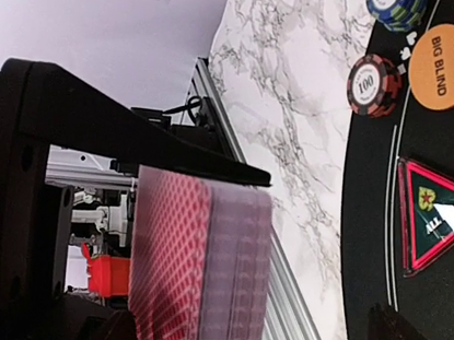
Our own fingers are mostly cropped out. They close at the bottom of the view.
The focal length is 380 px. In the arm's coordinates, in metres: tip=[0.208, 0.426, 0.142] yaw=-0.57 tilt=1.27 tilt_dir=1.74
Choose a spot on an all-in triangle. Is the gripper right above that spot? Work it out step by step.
All-in triangle: pixel (441, 211)
Spot straight below the gripper: (253, 329)
Gap right in the picture: about -0.026 m, after correcting for the viewing angle (in raw pixels, the point is right of the landing spot)
Gap up in the picture: about 0.039 m
Picture right, in the arm's axes = (cos(yaw), sin(yaw)) = (cos(-0.57), sin(-0.57)) = (0.842, -0.540)
Picture up, in the arm's axes = (-sin(yaw), cos(yaw)) = (0.540, 0.842)
Move = gap right * picture right + gap up * picture up = -0.026 * (0.842, -0.540) + 0.039 * (0.540, 0.842) = (-0.001, 0.047) m
Target = tip + move = (0.208, 0.426) + (-0.001, 0.047) = (0.207, 0.473) m
Length of the move = sqrt((-0.001)^2 + 0.047^2) = 0.047 m
Lined up (within 0.02 m)? 0.047 >= 0.02, so no
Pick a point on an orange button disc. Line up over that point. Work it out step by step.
Orange button disc: pixel (444, 63)
Spot straight below the gripper: (253, 329)
Gap right in the picture: about -0.007 m, after correcting for the viewing angle (in raw pixels, the point is right of the landing spot)
Gap up in the picture: about 0.116 m
Picture right, in the arm's axes = (cos(yaw), sin(yaw)) = (cos(-0.57), sin(-0.57)) = (0.842, -0.540)
Picture up, in the arm's axes = (-sin(yaw), cos(yaw)) = (0.540, 0.842)
Move = gap right * picture right + gap up * picture up = -0.007 * (0.842, -0.540) + 0.116 * (0.540, 0.842) = (0.057, 0.101) m
Target = tip + move = (0.208, 0.426) + (0.057, 0.101) = (0.265, 0.527) m
Length of the move = sqrt(0.057^2 + 0.101^2) = 0.116 m
Lined up already (within 0.02 m)? 0.116 >= 0.02, so no
